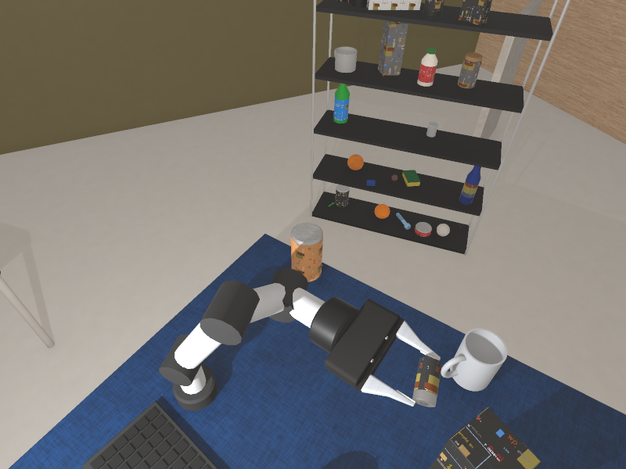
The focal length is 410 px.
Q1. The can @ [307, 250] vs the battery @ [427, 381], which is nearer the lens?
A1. the battery

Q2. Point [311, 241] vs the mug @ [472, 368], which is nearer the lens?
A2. the mug @ [472, 368]

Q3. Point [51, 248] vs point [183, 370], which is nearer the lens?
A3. point [183, 370]

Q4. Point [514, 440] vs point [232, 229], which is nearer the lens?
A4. point [514, 440]

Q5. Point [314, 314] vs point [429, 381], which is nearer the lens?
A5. point [429, 381]

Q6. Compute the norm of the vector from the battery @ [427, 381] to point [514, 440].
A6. 119 millimetres

